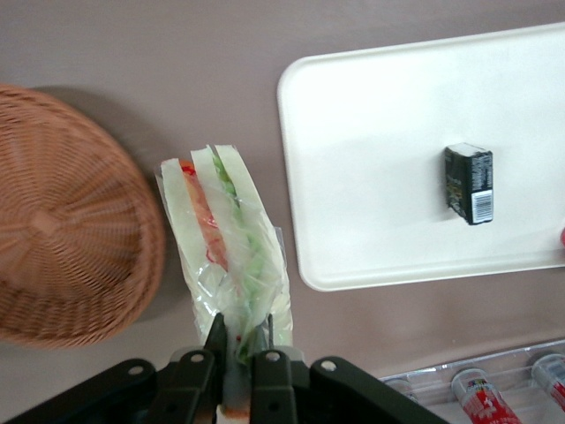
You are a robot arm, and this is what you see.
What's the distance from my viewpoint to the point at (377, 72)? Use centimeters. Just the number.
34.6

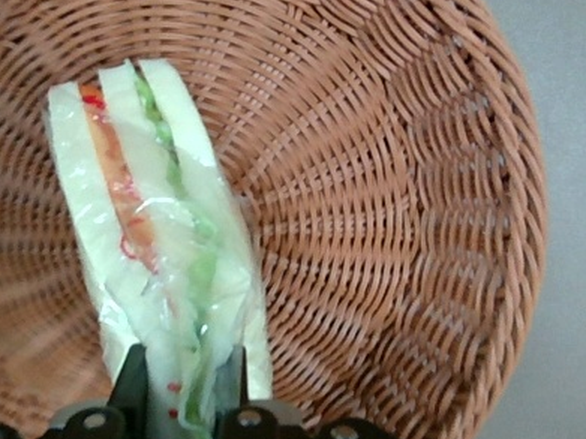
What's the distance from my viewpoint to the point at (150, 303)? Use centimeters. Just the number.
15.4

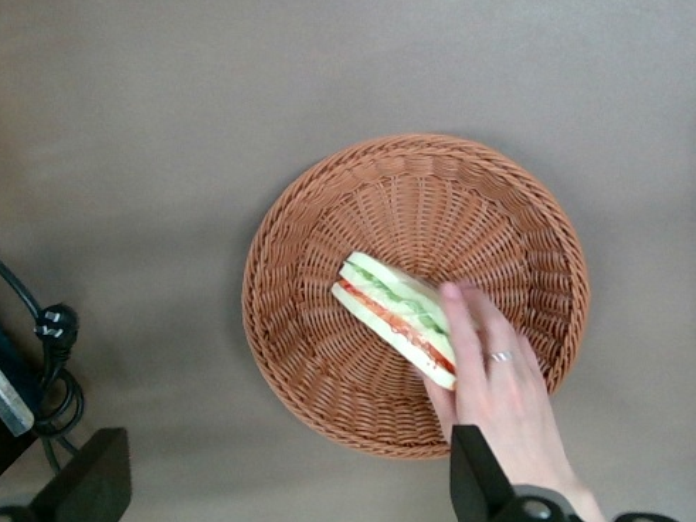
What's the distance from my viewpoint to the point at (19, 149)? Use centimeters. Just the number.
50.2

